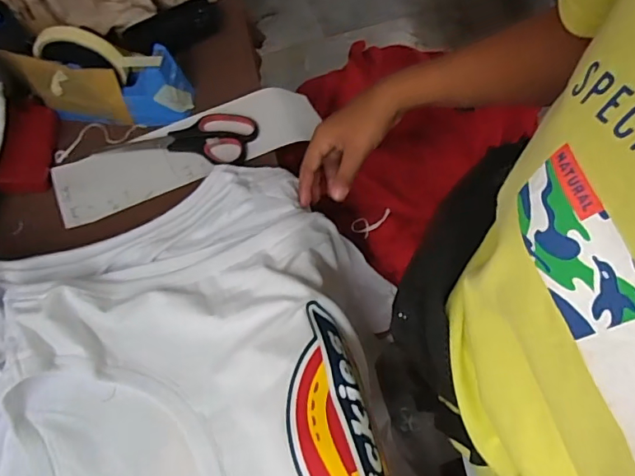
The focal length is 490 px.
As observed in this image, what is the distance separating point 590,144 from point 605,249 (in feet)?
0.144

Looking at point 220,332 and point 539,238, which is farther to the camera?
point 220,332

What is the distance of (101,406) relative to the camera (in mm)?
423

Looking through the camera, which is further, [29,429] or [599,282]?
[29,429]

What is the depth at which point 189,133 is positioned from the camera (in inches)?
21.61

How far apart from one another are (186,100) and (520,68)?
0.355 meters

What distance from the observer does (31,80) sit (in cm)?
52.3

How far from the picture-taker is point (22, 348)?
0.394 meters

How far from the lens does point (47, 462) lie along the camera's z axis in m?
0.399

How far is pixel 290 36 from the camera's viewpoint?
1.614 meters

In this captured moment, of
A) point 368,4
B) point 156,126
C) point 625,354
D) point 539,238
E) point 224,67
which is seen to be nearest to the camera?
point 625,354

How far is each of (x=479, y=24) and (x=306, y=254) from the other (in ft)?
4.787

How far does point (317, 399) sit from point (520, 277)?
241mm

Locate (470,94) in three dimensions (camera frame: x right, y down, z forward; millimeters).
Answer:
(139, -131, 444)

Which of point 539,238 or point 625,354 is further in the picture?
point 539,238

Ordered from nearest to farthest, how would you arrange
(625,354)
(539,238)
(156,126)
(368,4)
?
(625,354)
(539,238)
(156,126)
(368,4)

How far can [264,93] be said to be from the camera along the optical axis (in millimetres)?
572

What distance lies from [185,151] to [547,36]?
37.1 cm

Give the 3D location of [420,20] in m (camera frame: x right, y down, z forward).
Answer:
(0.340, -0.718, 1.616)

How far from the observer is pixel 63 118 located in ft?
1.880

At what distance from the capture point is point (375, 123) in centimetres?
47.3

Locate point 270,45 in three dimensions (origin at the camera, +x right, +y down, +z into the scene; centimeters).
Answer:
(-15.0, -61.8, 158.7)

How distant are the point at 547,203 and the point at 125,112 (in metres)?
0.473
